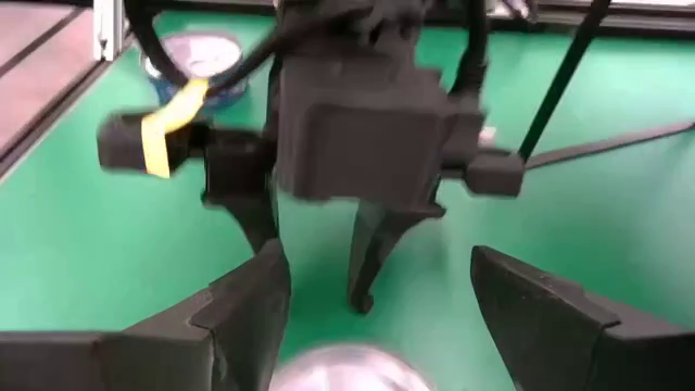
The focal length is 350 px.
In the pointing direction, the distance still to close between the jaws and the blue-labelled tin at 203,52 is 261 mm.
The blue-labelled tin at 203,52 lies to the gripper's left.
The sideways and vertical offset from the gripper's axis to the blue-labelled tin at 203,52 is 152 mm left and 68 mm up.
